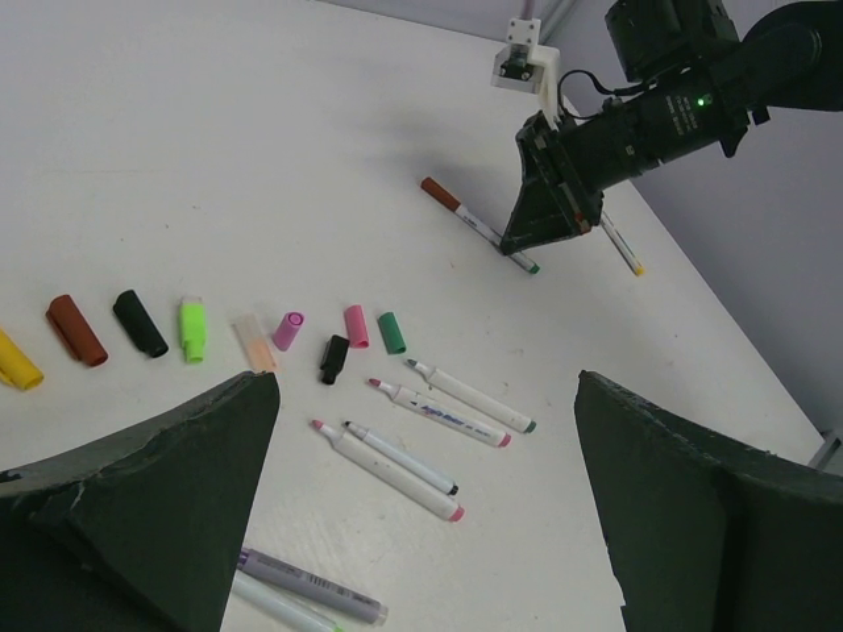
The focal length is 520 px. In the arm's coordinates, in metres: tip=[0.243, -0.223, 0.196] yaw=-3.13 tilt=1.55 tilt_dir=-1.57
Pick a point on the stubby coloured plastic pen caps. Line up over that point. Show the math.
Stubby coloured plastic pen caps: pixel (192, 329)
Where the gripper would land: (261, 536)
Gap right in the picture ≈ -0.067 m
Gap up in the picture ≈ 0.103 m
Picture right, in the arm's axes = (cos(yaw), sin(yaw)) = (cos(-3.13), sin(-3.13)) = (-1.000, -0.012)
Picture up, in the arm's axes = (-sin(yaw), cos(yaw)) = (0.012, -1.000)
Move = gap right × picture right + gap up × picture up = -0.067 × (-1.000, -0.012) + 0.103 × (0.012, -1.000) = (0.068, -0.102) m
Goal = tip + move = (0.243, -0.223) + (0.068, -0.102) = (0.311, -0.325) m
Distance to move = √(0.068² + (-0.102)²) = 0.123 m
Lined up before the move (within 0.02 m)? 0.123 ≥ 0.02, so no
